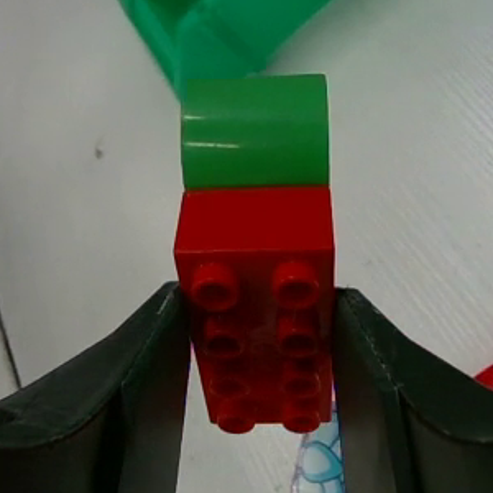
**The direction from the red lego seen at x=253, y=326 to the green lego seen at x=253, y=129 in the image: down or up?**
up

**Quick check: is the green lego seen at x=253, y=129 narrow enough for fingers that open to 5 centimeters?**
yes

